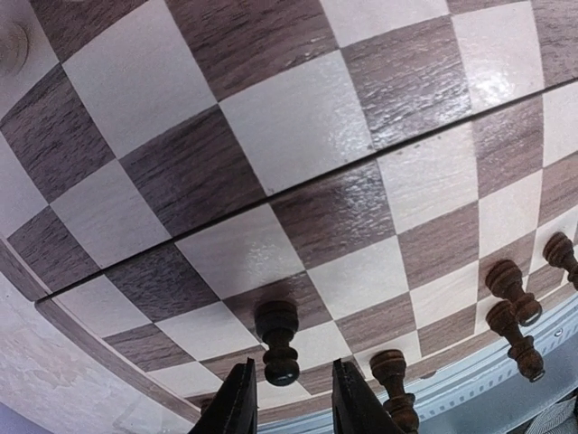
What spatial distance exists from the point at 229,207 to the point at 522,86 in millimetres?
93

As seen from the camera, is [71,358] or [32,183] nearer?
[32,183]

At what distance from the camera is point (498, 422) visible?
0.358 m

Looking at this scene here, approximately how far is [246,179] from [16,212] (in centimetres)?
7.8

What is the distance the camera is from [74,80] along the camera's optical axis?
0.061 meters

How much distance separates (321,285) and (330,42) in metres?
0.074

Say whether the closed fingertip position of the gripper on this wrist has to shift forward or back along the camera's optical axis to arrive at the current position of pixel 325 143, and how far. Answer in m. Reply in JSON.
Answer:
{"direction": "back", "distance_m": 0.017}

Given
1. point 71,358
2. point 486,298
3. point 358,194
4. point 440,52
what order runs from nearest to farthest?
1. point 440,52
2. point 358,194
3. point 486,298
4. point 71,358

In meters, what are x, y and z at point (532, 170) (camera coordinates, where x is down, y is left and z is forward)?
(-0.016, -0.084, 0.088)

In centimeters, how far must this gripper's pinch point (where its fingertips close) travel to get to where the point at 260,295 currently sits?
2.9

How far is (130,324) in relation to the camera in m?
0.108

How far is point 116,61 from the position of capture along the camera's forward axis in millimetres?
61

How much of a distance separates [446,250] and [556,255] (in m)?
0.062

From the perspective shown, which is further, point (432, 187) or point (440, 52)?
point (432, 187)

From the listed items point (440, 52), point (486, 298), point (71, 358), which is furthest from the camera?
point (71, 358)

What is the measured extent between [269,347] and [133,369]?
0.255 ft

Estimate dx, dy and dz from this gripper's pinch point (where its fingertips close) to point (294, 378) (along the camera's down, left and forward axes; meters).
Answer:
(0.001, 0.000, 0.000)

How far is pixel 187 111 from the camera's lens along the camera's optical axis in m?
0.070

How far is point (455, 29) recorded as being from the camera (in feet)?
0.206

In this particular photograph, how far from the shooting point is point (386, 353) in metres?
0.134

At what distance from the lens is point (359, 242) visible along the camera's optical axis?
9.6 cm

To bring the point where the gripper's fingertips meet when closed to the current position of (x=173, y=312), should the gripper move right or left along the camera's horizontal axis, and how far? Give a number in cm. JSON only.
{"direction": "left", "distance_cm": 4.3}

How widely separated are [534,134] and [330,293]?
0.291 feet

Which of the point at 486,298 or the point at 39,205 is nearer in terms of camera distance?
the point at 39,205

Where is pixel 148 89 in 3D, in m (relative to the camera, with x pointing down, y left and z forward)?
(-0.030, 0.033, 0.066)

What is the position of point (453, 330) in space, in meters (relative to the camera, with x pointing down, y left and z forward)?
(0.055, -0.079, 0.134)

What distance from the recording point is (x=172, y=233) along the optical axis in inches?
3.45
